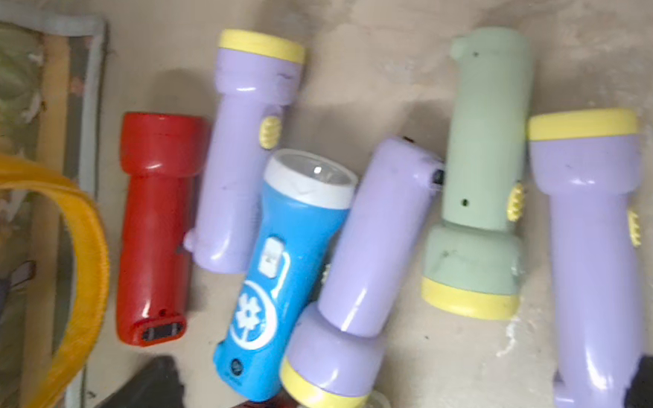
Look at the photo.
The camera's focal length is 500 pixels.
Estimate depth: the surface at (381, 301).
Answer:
It's roughly 24.7 cm from the lens.
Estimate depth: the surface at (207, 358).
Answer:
It's roughly 33.0 cm from the lens.
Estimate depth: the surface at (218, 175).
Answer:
It's roughly 27.6 cm from the lens.
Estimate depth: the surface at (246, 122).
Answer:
It's roughly 27.0 cm from the lens.
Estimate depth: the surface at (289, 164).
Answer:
It's roughly 25.5 cm from the lens.
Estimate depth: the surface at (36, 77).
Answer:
It's roughly 36.0 cm from the lens.
